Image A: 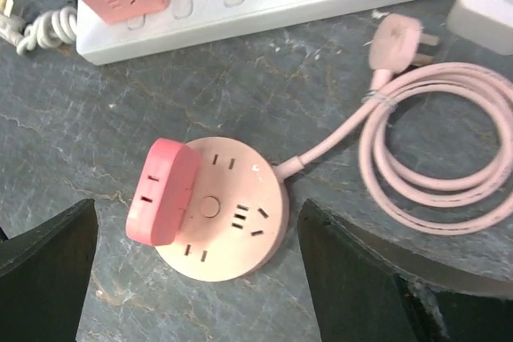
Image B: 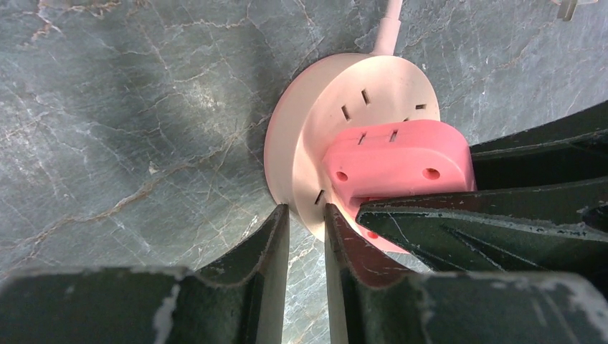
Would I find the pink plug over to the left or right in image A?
left
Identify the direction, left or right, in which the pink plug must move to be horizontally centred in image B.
left
